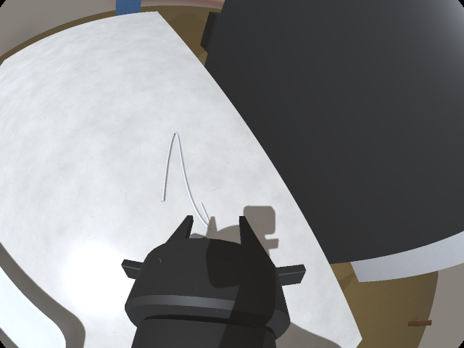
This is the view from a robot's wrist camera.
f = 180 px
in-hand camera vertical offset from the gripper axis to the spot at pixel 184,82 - Up 6 in
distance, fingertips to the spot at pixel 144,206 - 4 in
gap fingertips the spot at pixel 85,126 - 10 in
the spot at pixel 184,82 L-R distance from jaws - Left 3 in
